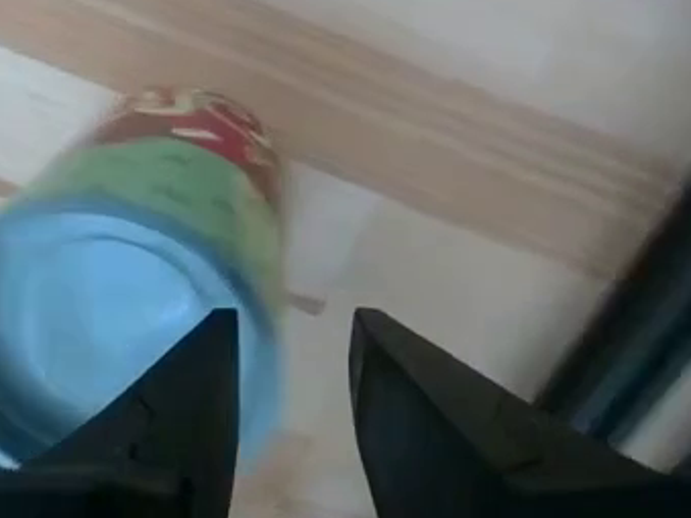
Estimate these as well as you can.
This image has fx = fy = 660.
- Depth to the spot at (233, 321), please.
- 0.097 metres
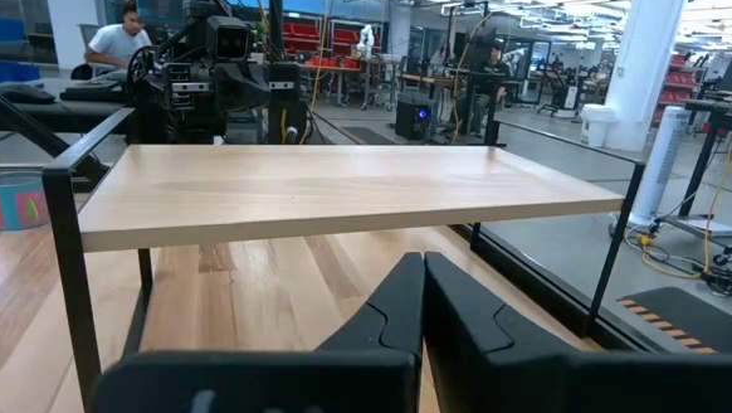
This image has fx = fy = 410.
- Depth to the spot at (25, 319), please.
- 0.371 metres
